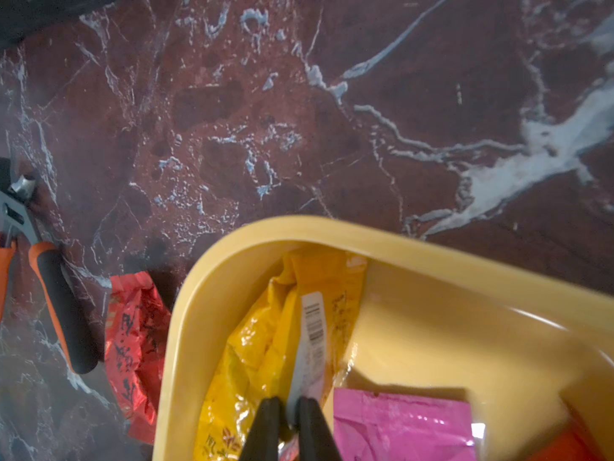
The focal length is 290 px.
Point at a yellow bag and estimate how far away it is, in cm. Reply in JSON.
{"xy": [261, 349], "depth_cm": 9.6}
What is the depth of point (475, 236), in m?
0.110
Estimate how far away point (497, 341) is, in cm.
10.7
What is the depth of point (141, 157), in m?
0.192
